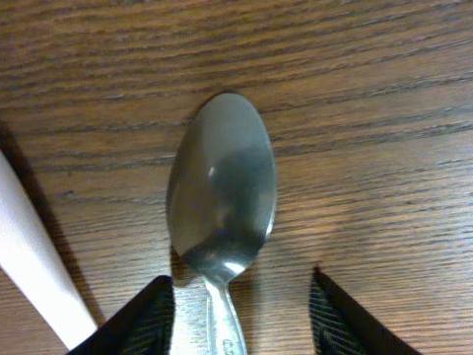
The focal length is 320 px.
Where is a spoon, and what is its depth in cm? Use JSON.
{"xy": [222, 183], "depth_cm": 7.9}
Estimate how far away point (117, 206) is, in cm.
9.6
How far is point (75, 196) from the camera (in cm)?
9.6
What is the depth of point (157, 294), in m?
0.080
